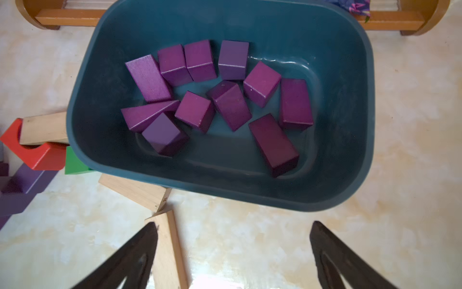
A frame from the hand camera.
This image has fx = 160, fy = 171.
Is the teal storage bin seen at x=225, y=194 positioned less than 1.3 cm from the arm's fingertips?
no
